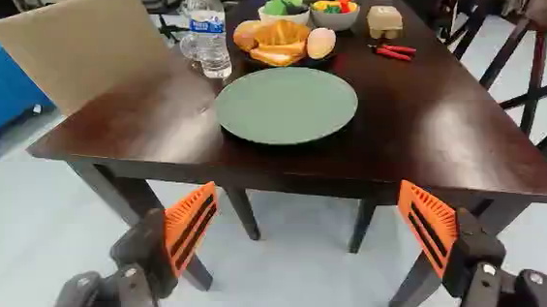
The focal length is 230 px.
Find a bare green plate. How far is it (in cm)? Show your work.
Position in the image: (276, 106)
Endpoints: (215, 106), (356, 106)
Size in the image = 356 - 215 = 141 px
Real size ≈ 24.4 cm
Distance from the camera = focal length · real size / size in the image = 230 · 24.4 / 141 = 39.8 cm
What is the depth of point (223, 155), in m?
0.33
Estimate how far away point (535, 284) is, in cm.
9.6
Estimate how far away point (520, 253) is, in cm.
89.7
